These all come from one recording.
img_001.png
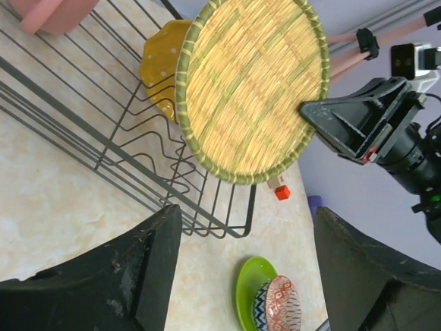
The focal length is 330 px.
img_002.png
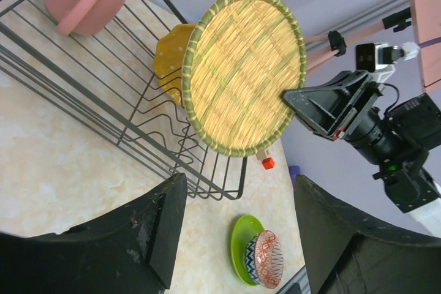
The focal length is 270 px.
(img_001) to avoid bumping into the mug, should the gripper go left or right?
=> right
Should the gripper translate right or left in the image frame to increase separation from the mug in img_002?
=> right
